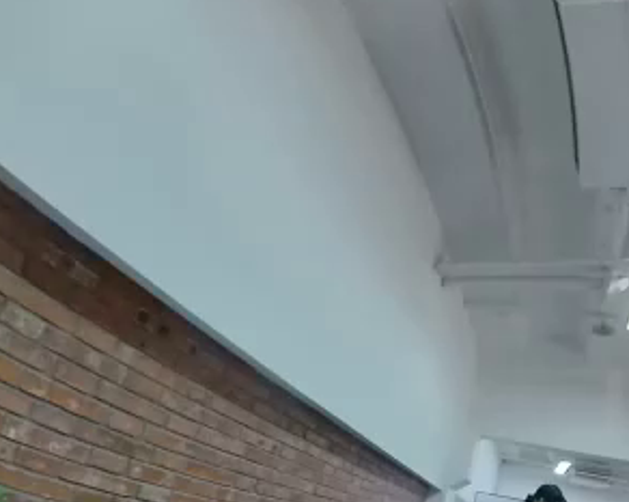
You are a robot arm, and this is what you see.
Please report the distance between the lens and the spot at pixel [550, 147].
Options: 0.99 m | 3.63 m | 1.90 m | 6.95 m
1.90 m
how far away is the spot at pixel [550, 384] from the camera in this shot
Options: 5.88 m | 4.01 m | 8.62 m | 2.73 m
2.73 m
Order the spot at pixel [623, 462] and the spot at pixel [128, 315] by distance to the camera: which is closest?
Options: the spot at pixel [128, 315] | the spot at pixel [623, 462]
the spot at pixel [128, 315]
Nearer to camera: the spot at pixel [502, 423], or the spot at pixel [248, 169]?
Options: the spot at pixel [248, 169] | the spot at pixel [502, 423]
the spot at pixel [248, 169]
